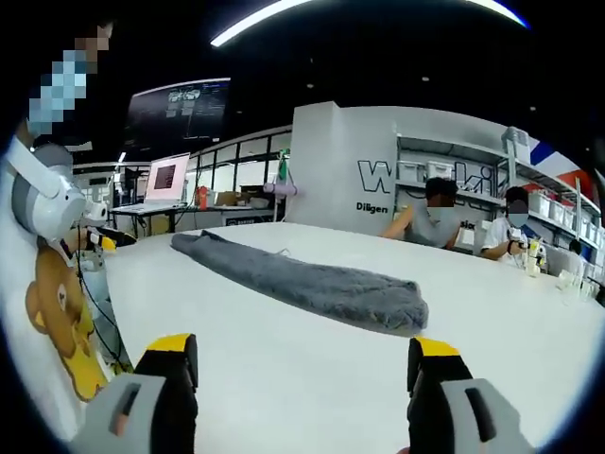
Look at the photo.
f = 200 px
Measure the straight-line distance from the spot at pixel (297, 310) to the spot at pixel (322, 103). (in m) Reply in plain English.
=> The estimated distance from the spot at pixel (322, 103) to the spot at pixel (297, 310) is 3.54 m.
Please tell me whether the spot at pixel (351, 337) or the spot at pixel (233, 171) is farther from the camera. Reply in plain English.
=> Depth comparison of the spot at pixel (351, 337) and the spot at pixel (233, 171): the farther is the spot at pixel (233, 171).
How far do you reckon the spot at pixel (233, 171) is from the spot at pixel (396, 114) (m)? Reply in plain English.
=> The distance of the spot at pixel (233, 171) from the spot at pixel (396, 114) is about 4.18 m.
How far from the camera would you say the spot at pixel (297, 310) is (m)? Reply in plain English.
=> The spot at pixel (297, 310) has a depth from the camera of 0.31 m.
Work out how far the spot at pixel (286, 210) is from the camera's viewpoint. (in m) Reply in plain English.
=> The spot at pixel (286, 210) has a depth from the camera of 3.38 m.
